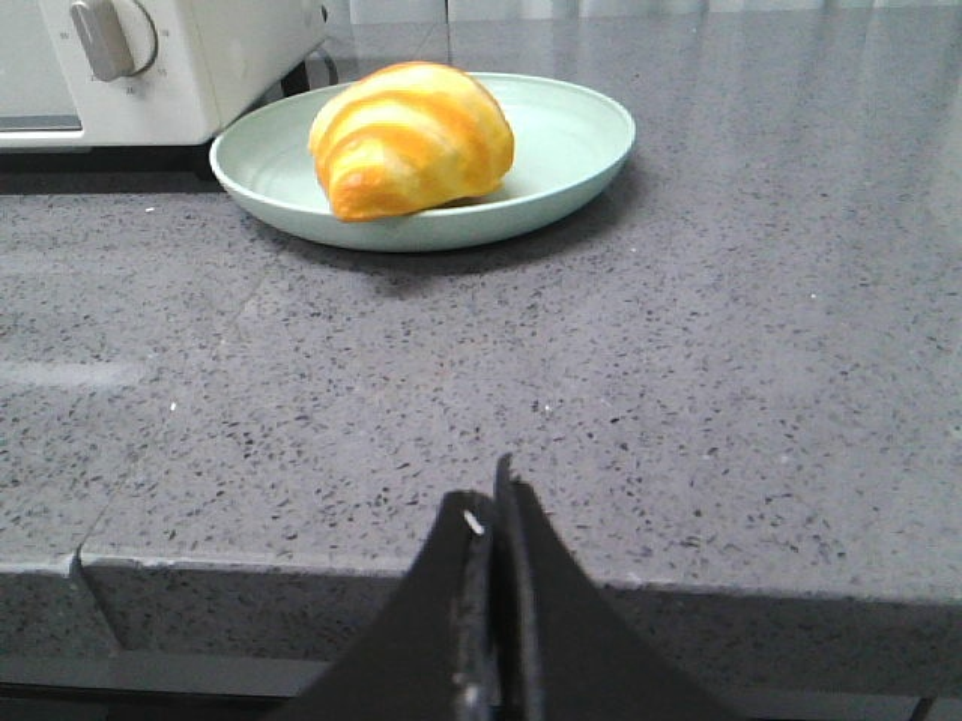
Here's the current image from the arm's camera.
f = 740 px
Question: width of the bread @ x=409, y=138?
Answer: 7.8 cm

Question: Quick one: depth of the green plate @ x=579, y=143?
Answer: 37.9 cm

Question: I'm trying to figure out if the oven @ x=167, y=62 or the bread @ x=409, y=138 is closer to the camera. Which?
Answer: The bread

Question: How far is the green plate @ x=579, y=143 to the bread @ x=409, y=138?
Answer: 14.1 cm

